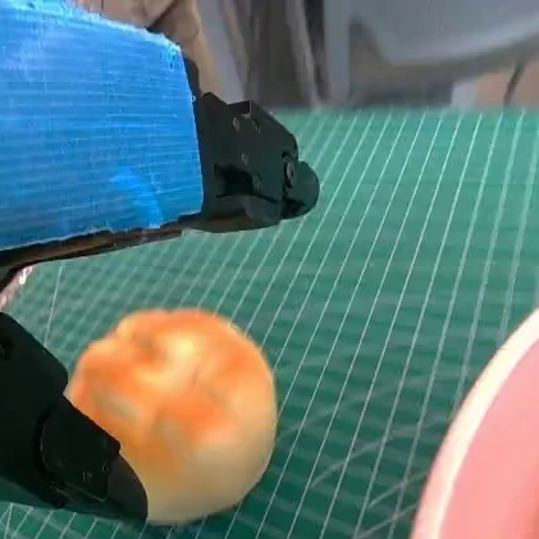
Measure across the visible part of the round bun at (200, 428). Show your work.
Physical span ≈ 7.5 cm
Edge pixels: (126, 316), (245, 495)
Span in pixels = sqrt((245 - 126)^2 + (495 - 316)^2) = 215 px
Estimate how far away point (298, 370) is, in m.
0.20
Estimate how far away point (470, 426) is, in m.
0.07
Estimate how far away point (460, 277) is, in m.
0.20
